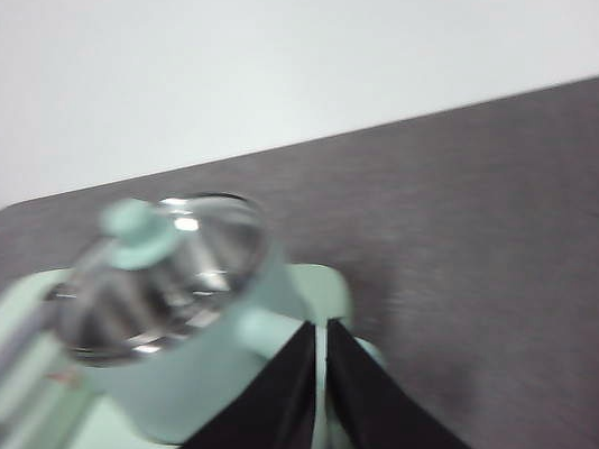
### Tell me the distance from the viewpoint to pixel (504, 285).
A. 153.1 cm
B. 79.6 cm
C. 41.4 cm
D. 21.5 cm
C

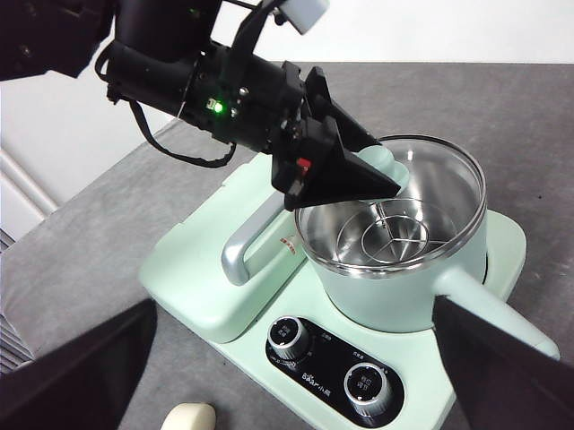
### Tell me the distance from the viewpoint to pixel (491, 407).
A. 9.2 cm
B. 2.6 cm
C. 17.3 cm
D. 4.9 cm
A

